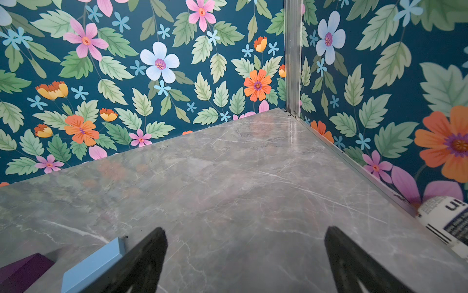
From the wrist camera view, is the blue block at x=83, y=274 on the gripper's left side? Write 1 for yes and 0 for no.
1
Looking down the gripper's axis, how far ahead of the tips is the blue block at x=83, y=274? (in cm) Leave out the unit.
5.0
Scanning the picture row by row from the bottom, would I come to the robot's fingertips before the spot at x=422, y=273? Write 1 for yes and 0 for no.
0
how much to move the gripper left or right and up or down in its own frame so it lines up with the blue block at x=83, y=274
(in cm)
left 19.4, down 13.5
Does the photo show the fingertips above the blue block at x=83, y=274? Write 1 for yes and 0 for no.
1
